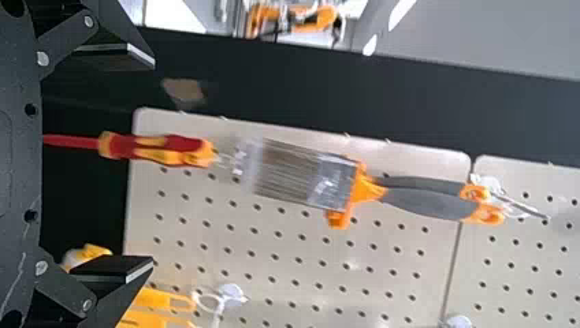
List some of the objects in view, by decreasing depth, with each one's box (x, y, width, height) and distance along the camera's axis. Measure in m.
white plastic hook: [193, 283, 56, 45], 0.362 m
beige pegboard: [124, 109, 347, 219], 0.360 m
beige pegboard: [447, 156, 133, 172], 0.359 m
yellow plastic tool: [131, 287, 65, 26], 0.344 m
orange tool: [44, 131, 172, 37], 0.262 m
orange and gray scraper: [234, 139, 271, 91], 0.251 m

